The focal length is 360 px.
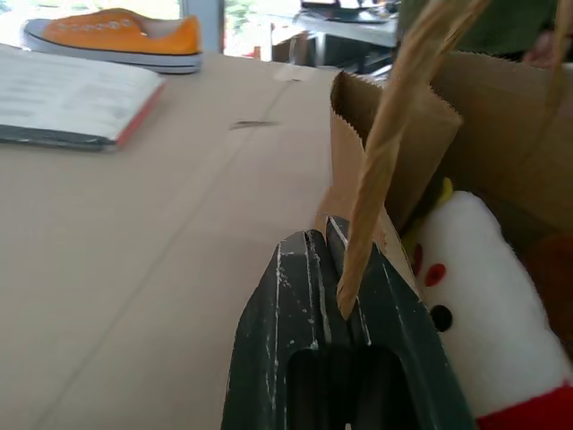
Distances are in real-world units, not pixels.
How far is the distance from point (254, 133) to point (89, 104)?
18.5 cm

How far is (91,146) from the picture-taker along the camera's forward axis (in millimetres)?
364

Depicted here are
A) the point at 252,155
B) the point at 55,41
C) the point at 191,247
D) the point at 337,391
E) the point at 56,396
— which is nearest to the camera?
the point at 337,391

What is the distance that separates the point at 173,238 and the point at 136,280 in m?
0.045

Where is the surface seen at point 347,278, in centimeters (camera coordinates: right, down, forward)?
(1.0, 1.1, 6.1)

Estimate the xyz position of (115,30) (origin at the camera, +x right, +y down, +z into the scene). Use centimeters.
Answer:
(-27.2, -29.4, 55.4)

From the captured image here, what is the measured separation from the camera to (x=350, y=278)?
60 mm

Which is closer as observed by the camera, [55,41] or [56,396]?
[56,396]

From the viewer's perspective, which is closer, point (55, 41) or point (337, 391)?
point (337, 391)

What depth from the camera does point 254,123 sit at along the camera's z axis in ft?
1.450

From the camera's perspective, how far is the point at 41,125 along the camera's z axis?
0.356 m

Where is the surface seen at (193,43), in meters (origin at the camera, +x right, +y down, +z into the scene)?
(-0.149, -0.276, 0.564)

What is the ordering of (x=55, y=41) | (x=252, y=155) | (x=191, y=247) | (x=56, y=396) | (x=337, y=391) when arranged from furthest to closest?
(x=55, y=41), (x=252, y=155), (x=191, y=247), (x=56, y=396), (x=337, y=391)

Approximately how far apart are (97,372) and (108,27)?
561 mm

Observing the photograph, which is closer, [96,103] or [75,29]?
[96,103]

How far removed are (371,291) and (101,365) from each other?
0.600ft

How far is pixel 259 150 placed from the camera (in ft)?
1.274

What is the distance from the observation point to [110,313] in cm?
21.5

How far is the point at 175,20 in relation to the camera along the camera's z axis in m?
0.578

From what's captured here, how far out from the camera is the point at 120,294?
0.226 m

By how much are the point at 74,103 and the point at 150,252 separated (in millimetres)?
242

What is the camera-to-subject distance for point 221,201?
310 mm

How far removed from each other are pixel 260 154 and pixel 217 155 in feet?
0.149
